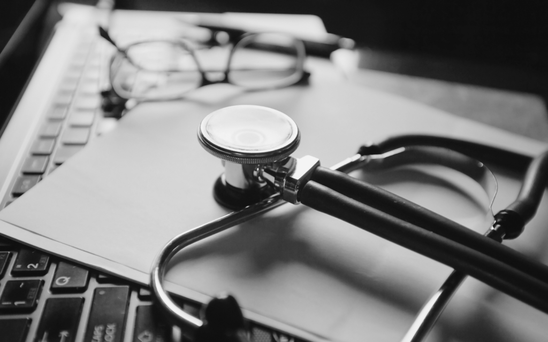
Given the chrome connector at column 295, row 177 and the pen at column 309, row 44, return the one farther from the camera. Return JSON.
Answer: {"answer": "pen"}
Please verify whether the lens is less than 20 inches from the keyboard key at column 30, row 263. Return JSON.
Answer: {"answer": true}
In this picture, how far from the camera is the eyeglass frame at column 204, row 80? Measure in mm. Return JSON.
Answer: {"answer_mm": 371}
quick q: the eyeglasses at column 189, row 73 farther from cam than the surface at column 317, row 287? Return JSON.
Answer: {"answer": true}
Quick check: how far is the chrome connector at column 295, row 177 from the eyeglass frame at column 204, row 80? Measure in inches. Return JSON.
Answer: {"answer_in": 5.9}
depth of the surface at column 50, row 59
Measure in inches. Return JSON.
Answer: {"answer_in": 14.5}
